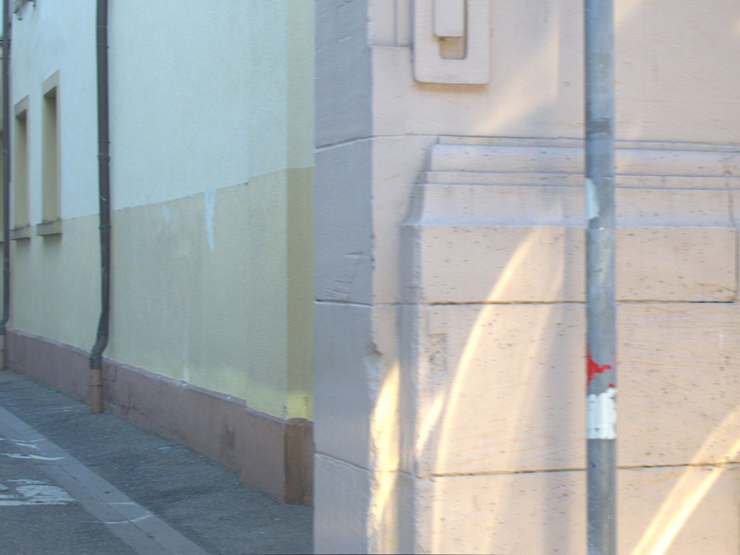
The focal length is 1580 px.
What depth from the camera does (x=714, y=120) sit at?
3.49 metres

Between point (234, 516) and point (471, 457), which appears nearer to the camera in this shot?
point (471, 457)

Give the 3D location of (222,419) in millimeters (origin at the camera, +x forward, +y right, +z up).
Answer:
(10153, -943, -905)

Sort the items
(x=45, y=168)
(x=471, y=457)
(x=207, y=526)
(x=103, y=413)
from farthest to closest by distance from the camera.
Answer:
(x=45, y=168) > (x=103, y=413) > (x=207, y=526) > (x=471, y=457)

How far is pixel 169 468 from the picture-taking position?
9897mm

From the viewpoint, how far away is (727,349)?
11.2 ft

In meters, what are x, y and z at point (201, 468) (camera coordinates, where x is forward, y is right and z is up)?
(9.80, -1.04, -1.17)

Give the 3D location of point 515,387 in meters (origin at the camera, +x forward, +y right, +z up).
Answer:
(3.26, 0.30, -0.22)

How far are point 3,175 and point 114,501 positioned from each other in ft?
51.7

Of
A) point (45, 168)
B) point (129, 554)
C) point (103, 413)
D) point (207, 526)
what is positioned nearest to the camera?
point (129, 554)

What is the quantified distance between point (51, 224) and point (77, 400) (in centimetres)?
389

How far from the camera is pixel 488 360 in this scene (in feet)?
10.6

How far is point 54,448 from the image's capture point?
1141 cm

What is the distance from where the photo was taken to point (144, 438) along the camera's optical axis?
38.4 ft

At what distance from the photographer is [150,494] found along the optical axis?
8995 mm

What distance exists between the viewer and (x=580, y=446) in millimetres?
2923

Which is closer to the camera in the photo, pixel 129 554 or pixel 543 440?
pixel 543 440

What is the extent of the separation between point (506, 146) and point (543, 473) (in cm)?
68

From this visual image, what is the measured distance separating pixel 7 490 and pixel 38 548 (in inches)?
80.7

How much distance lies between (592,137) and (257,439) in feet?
19.0

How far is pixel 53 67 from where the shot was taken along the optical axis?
18399mm

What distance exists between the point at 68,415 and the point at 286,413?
5.71 m

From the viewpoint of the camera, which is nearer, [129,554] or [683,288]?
[683,288]
